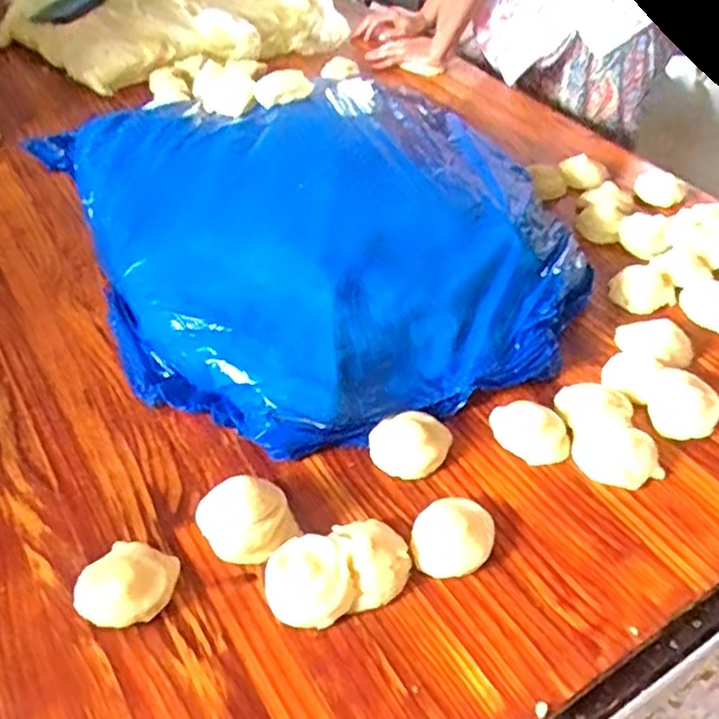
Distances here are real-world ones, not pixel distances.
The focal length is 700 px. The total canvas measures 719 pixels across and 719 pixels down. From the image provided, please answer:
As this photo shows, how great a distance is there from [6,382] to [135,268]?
0.208m

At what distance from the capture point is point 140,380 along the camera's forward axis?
83.5 cm

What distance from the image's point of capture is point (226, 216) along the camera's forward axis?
2.901ft

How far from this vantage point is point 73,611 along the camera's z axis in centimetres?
63.5

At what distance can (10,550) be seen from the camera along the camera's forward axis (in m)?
0.670

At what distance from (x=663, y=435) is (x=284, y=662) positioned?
0.478 m

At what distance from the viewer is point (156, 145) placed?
107.2 cm

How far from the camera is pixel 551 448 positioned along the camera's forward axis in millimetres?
760

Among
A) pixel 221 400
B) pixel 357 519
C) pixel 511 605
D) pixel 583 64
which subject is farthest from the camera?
pixel 583 64

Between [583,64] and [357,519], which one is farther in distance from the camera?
[583,64]

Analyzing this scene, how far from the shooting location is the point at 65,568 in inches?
26.40

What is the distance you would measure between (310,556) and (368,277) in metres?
0.337

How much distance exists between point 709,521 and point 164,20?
170.1 centimetres

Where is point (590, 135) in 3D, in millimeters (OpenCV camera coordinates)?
(431, -418, 1316)

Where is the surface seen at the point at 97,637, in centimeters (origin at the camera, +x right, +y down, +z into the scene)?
(-23.2, 24.7, 62.5)

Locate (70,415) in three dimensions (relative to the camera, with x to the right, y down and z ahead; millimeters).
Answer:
(-338, 65, 823)

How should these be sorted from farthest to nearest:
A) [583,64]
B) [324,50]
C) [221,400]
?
1. [324,50]
2. [583,64]
3. [221,400]

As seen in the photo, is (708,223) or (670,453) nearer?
(670,453)

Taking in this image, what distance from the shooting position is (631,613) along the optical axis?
2.106 feet

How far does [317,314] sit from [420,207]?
0.730ft

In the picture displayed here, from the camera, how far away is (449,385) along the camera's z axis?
804 mm

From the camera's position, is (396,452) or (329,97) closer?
(396,452)

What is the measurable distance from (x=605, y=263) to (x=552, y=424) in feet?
1.277
